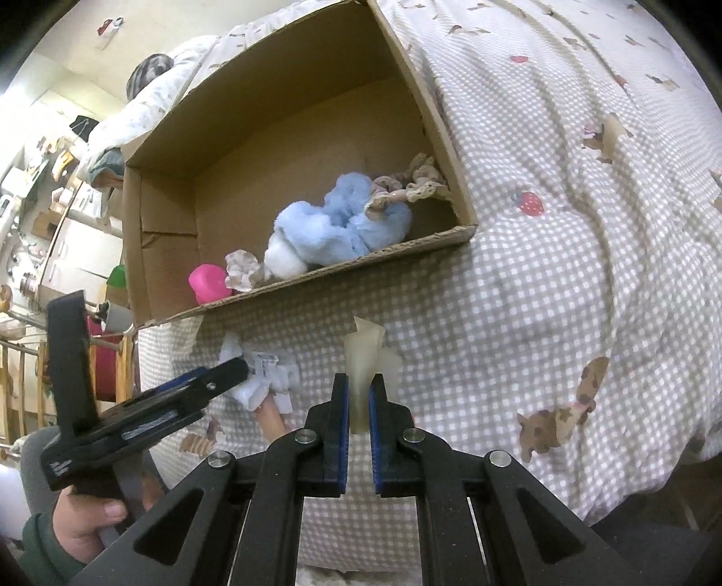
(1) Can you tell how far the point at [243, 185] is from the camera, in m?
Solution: 0.26
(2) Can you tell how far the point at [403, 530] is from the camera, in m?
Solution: 0.14
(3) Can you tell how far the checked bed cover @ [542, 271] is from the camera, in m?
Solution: 0.14
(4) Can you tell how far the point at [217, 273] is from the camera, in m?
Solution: 0.25
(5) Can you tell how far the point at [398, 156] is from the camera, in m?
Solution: 0.20
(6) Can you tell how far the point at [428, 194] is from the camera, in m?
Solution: 0.14
